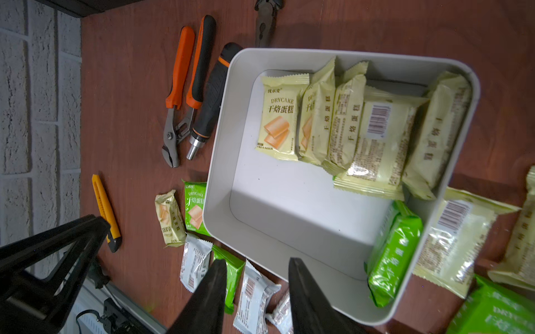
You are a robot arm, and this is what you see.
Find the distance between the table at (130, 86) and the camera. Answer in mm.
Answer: That's 361 mm.
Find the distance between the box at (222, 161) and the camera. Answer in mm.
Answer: That's 223 mm.
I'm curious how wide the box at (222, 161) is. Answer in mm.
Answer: That'd be about 196 mm.
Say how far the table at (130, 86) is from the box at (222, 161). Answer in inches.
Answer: Looks like 11.2 in.
